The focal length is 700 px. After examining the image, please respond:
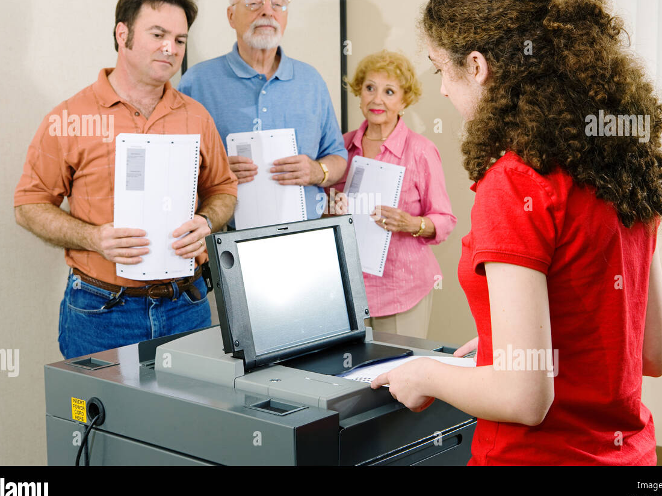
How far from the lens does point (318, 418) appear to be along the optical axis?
1.03 meters

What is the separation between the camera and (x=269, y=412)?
41.5 inches

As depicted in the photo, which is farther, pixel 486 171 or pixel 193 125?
pixel 193 125

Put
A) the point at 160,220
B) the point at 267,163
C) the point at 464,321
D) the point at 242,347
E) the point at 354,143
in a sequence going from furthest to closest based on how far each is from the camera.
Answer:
the point at 464,321
the point at 354,143
the point at 267,163
the point at 160,220
the point at 242,347

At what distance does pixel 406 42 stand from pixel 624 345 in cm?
286

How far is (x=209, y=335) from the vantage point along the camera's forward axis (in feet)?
4.30

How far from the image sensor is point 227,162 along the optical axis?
7.89 feet

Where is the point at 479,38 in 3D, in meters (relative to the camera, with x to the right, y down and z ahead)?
(0.21, -0.30, 0.98)

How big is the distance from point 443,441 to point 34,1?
196cm

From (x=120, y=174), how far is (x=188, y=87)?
804mm

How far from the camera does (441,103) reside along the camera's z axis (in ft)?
11.6

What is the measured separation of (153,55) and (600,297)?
1.67m

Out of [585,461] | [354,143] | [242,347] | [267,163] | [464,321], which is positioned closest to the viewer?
[585,461]

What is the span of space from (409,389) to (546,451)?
21 cm

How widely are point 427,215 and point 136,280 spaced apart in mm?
1255

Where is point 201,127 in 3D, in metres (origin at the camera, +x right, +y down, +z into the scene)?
(-0.43, -0.40, 2.33)

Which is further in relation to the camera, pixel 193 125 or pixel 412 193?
pixel 412 193

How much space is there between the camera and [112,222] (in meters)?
2.13

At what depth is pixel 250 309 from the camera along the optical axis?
119 cm

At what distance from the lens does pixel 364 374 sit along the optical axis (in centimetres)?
122

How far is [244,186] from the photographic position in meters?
2.56

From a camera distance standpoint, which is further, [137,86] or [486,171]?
[137,86]

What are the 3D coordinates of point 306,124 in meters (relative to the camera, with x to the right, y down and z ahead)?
(-0.09, -0.48, 2.72)
